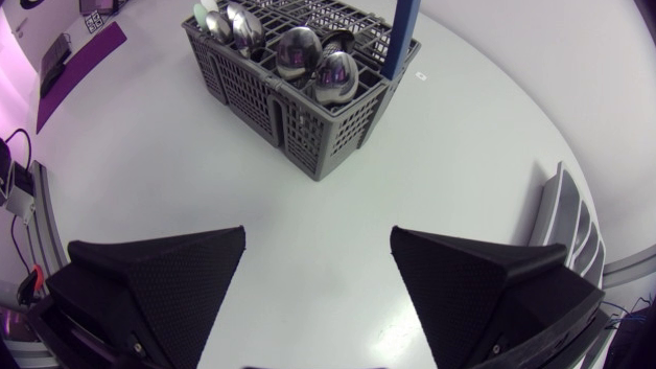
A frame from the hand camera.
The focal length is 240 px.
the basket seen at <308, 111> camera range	15.6 centimeters
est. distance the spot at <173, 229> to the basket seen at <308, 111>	19.7 centimeters
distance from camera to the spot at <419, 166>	28.3 centimeters
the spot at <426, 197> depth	26.9 centimeters
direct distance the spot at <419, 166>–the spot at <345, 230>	12.5 centimeters
